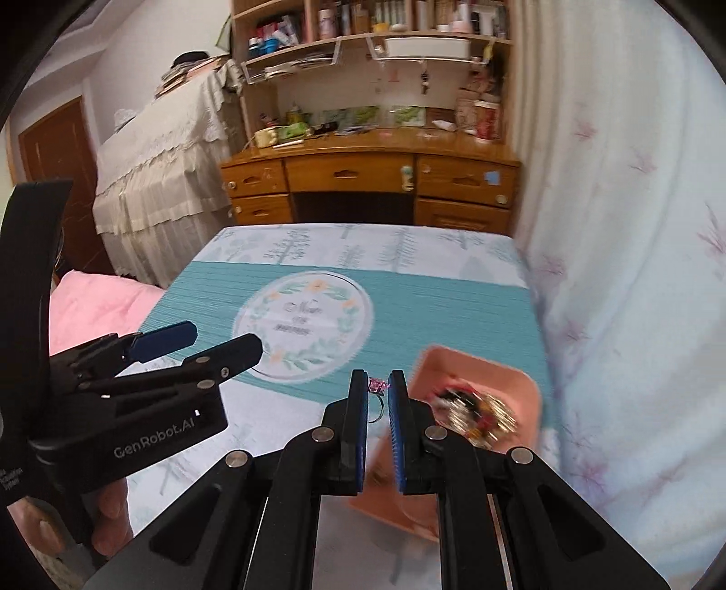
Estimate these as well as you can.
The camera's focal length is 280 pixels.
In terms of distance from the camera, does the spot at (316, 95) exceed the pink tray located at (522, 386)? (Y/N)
Y.
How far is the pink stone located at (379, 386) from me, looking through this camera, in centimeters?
30.0 cm.
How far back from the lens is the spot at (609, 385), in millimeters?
271 mm.
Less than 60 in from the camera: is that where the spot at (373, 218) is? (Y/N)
Y.
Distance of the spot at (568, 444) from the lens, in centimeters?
35.7 cm.
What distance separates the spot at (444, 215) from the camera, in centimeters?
92.7 cm.
